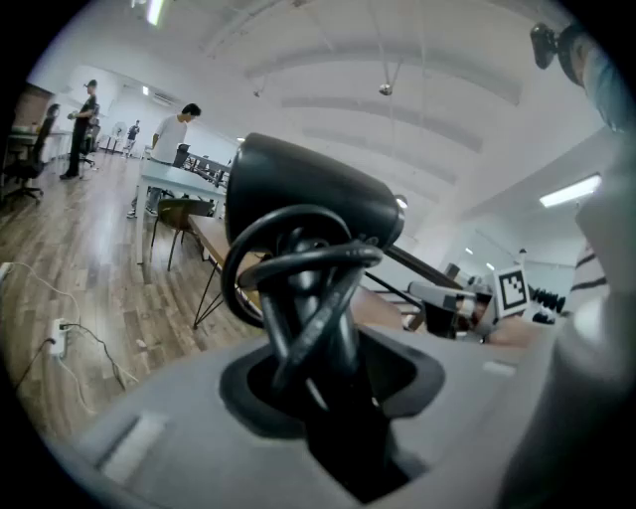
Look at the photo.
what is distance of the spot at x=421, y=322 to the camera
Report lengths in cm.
209.0 cm.
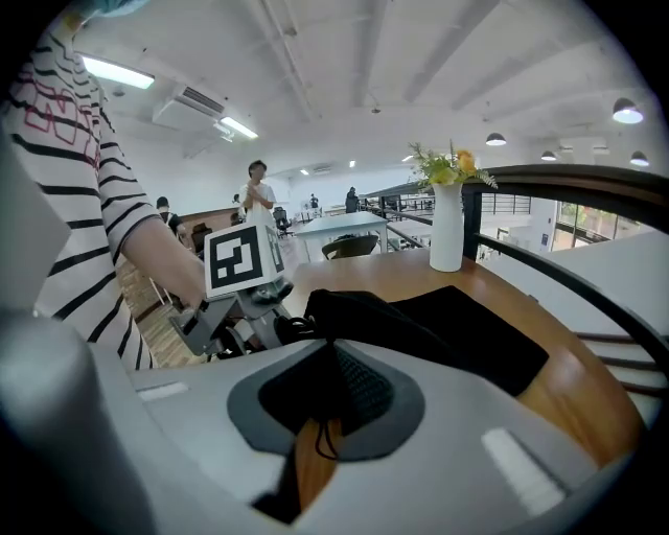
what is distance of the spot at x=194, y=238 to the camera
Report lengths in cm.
314.0 cm.
